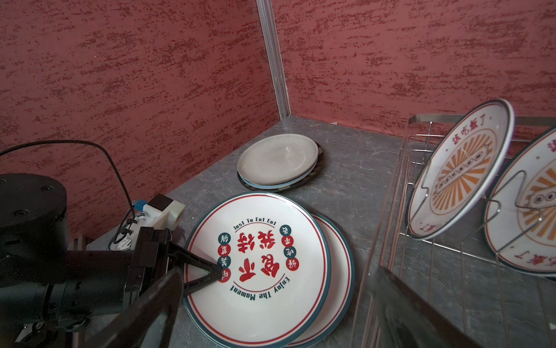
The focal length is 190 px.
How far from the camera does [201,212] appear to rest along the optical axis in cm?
46.2

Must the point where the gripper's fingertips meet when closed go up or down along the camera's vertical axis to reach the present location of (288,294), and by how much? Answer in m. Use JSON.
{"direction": "down", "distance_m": 0.099}

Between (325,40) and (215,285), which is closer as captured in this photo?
(215,285)

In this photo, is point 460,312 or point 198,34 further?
point 198,34

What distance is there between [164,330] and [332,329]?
207 mm

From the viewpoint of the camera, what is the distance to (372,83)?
517 mm

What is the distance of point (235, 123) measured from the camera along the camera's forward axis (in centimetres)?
69.7

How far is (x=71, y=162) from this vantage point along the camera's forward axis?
44.7 cm

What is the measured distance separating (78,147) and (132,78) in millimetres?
192

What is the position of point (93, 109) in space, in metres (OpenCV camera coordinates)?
(-0.413, -0.127, 0.446)

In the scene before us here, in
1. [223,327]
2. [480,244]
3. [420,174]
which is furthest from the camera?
[420,174]

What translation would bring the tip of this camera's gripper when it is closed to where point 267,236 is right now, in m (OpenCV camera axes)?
(-0.010, 0.046, 0.205)

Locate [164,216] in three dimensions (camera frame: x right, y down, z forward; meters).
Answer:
(-0.154, 0.062, 0.274)

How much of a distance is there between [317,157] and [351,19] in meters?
0.33

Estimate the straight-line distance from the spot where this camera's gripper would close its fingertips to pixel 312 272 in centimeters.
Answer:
18.7

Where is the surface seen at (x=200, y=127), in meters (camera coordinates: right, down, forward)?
(-0.235, -0.123, 0.621)

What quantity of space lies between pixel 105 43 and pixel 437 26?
2.245 ft

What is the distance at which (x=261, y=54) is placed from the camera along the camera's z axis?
0.68m

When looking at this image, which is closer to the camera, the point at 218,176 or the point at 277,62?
the point at 218,176

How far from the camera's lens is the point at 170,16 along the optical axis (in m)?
0.49

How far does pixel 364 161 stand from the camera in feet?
1.53

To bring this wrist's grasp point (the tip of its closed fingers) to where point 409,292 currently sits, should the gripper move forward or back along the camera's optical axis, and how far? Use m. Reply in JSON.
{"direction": "back", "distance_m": 0.021}

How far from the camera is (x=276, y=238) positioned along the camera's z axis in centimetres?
29.6

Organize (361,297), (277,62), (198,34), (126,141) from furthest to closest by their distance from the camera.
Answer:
1. (277,62)
2. (198,34)
3. (126,141)
4. (361,297)

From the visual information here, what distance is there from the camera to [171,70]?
0.52 m

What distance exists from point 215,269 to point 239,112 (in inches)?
21.15

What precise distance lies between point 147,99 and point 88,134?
14.9 centimetres
